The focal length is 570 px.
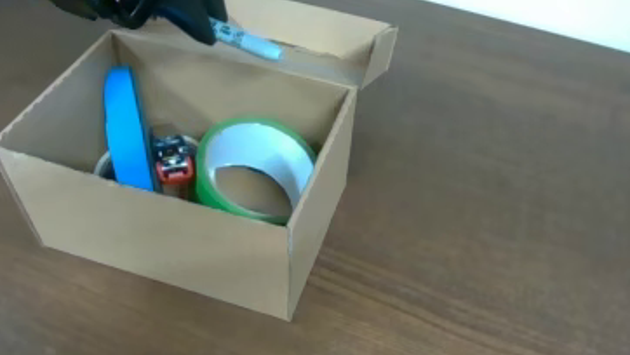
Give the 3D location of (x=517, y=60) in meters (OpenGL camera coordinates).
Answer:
(0.216, 0.124, -0.601)

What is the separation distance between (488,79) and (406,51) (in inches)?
3.56

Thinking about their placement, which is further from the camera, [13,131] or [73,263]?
[73,263]

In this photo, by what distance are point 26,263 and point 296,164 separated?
20.5 cm

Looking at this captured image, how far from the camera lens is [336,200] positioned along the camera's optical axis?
442 mm

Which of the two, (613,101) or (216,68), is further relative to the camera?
(613,101)

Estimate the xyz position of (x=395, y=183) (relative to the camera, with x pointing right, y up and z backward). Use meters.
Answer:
(0.068, -0.006, -0.471)

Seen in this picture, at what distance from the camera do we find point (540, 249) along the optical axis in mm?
430

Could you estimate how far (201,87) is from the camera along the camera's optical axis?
0.44 meters

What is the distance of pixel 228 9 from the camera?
53.9cm

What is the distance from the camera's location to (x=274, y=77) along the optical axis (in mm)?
404

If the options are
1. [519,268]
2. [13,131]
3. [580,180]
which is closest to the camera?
[13,131]

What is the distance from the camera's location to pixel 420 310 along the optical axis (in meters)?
0.39

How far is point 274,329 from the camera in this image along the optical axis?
37.6cm

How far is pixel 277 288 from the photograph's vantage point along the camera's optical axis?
13.93 inches

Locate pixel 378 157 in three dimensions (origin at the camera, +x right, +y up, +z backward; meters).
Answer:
(0.056, 0.017, -0.492)

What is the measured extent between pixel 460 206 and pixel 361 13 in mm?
293

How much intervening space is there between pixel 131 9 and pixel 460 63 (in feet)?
1.32

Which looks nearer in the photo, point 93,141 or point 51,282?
point 51,282

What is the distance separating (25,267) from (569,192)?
43.2cm

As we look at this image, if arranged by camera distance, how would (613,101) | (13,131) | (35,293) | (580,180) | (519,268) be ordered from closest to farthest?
(13,131) < (35,293) < (519,268) < (580,180) < (613,101)

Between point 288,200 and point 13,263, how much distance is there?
0.20m

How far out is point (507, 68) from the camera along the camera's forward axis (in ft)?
1.94
